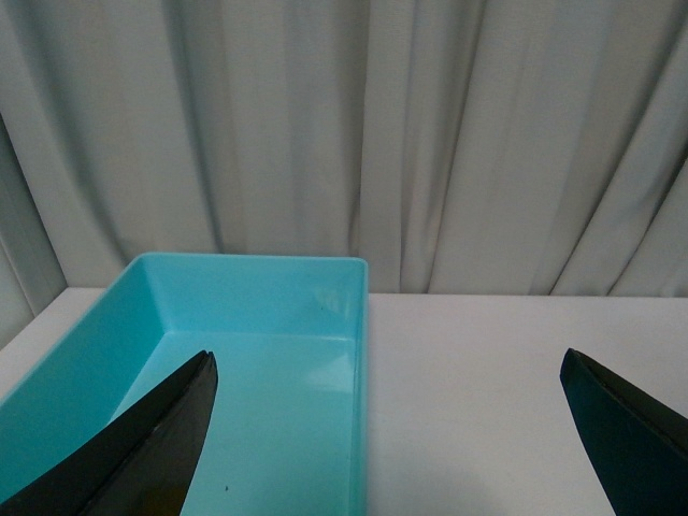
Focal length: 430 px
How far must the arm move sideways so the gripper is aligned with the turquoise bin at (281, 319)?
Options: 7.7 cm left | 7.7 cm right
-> 7.7 cm left
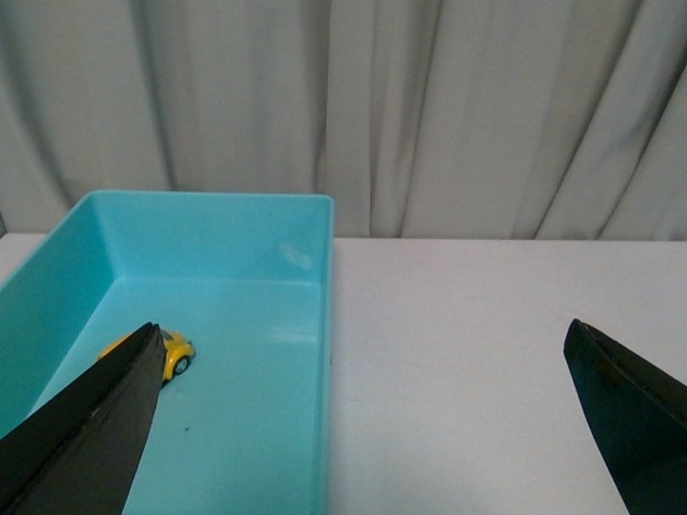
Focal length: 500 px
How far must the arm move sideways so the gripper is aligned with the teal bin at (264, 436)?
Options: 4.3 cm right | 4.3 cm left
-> 4.3 cm left
